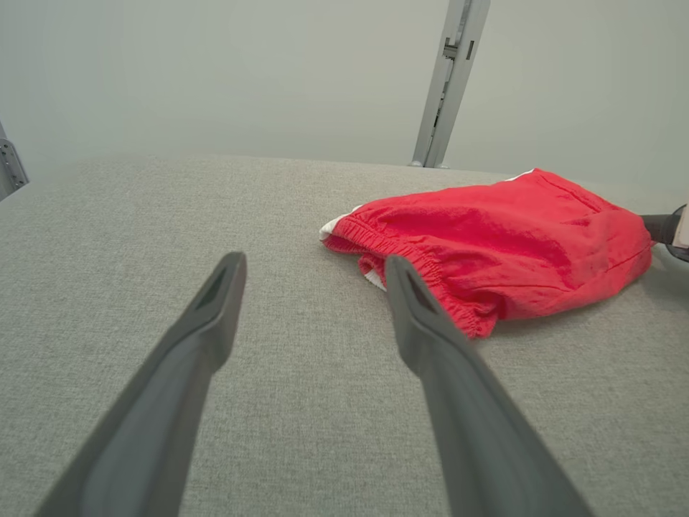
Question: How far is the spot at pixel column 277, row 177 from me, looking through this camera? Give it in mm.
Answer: 400 millimeters

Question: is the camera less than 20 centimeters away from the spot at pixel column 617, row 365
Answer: no

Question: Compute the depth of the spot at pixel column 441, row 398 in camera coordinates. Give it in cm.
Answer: 7.3 centimeters

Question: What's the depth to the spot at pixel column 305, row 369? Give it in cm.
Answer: 21.0 centimeters

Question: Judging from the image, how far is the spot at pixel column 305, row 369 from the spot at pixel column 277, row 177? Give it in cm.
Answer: 25.4 centimeters

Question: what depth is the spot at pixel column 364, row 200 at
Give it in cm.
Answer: 36.8 centimeters

